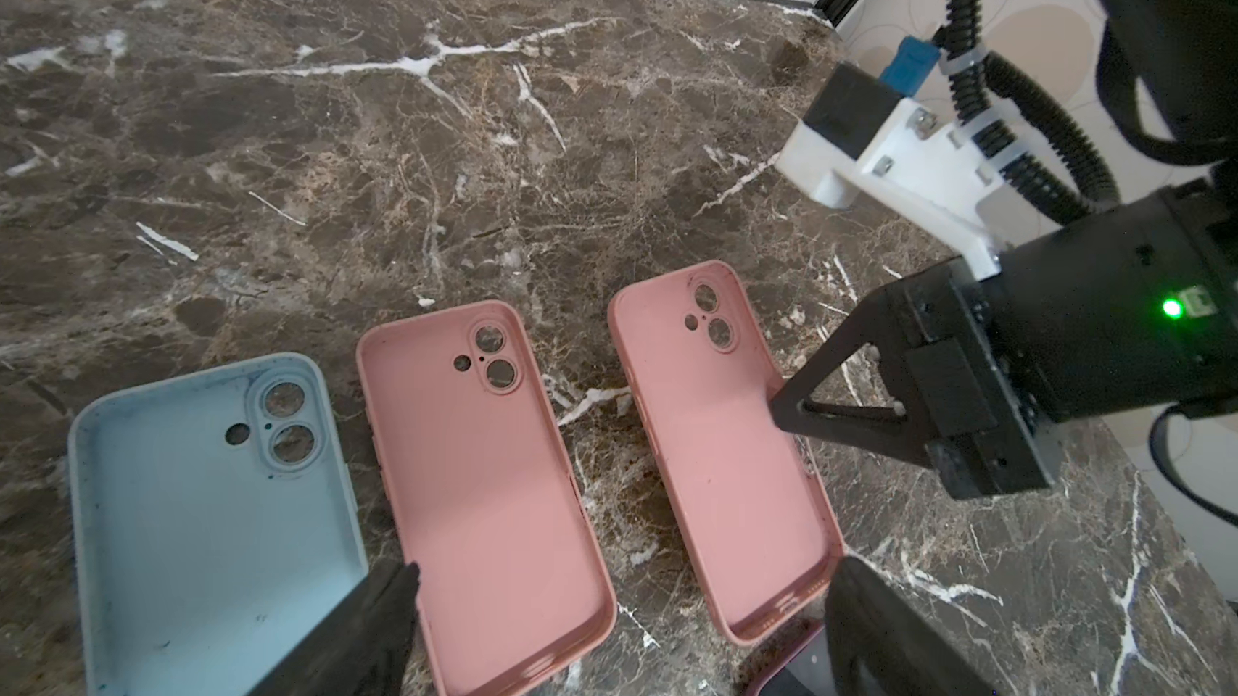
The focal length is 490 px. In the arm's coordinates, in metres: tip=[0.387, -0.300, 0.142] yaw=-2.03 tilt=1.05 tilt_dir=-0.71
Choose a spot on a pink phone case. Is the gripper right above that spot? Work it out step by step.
Pink phone case: at (518, 604)
Spot straight below the gripper: (482, 607)
Gap right in the image: about 0.015 m
Gap up in the image: about 0.002 m
Image right, in the arm's axes = (cos(yaw), sin(yaw)) = (cos(-2.03), sin(-2.03)) = (-0.443, -0.896)
Image up, in the arm's axes = (-sin(yaw), cos(yaw)) = (0.896, -0.443)
Move = gap right * image right + gap up * image up = 0.015 * (-0.443, -0.896) + 0.002 * (0.896, -0.443) = (-0.005, -0.014) m
Goal = tip + move = (0.387, -0.300) + (-0.005, -0.014) = (0.382, -0.314) m
Distance to move = sqrt((-0.005)^2 + (-0.014)^2) = 0.015 m
Lined up (within 0.02 m)? 0.015 < 0.02, so yes
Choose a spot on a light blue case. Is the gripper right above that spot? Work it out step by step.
Light blue case: at (219, 537)
Spot straight below the gripper: (482, 607)
Gap right in the image: about -0.095 m
Gap up in the image: about 0.020 m
Image right, in the arm's axes = (cos(yaw), sin(yaw)) = (cos(-2.03), sin(-2.03)) = (-0.443, -0.896)
Image up, in the arm's axes = (-sin(yaw), cos(yaw)) = (0.896, -0.443)
Move = gap right * image right + gap up * image up = -0.095 * (-0.443, -0.896) + 0.020 * (0.896, -0.443) = (0.060, 0.076) m
Goal = tip + move = (0.387, -0.300) + (0.060, 0.076) = (0.447, -0.224) m
Distance to move = sqrt(0.060^2 + 0.076^2) = 0.097 m
Lined up (within 0.02 m)? 0.097 >= 0.02, so no
